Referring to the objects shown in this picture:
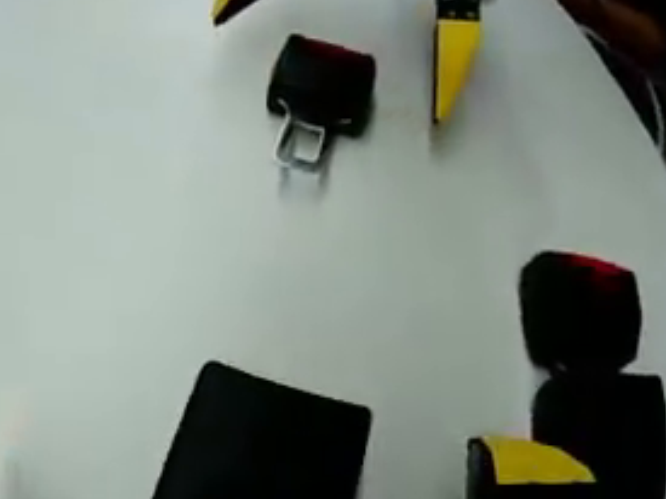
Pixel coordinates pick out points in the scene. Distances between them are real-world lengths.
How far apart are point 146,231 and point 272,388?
9.0 cm

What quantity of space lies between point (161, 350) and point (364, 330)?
72 millimetres

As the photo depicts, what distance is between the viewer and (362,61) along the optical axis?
0.24 m

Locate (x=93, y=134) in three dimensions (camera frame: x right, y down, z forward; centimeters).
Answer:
(-10.8, -5.2, 21.1)

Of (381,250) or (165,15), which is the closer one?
(381,250)

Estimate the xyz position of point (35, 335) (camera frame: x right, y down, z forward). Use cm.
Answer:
(-9.9, 3.2, 15.1)

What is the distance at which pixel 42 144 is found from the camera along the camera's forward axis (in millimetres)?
199

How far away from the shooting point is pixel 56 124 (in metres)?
0.21

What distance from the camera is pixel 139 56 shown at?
0.25m

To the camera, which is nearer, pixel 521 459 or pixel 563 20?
pixel 521 459

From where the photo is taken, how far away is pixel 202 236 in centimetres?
19.3

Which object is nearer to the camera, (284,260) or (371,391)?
(371,391)

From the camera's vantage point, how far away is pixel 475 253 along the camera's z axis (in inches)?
8.75

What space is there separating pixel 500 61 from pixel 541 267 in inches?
7.70

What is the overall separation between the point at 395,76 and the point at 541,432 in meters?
0.21

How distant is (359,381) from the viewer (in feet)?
0.57

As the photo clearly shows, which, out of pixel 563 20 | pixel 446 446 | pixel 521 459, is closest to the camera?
pixel 521 459

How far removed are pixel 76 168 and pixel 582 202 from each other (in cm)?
25.9

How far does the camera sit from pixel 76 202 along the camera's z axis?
0.19 metres

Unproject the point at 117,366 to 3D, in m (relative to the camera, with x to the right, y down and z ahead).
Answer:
(-0.068, 0.040, 0.154)

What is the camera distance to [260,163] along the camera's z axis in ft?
0.73

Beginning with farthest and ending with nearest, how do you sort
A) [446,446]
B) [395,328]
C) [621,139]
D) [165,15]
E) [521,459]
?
[621,139]
[165,15]
[395,328]
[446,446]
[521,459]

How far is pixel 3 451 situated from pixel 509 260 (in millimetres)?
212
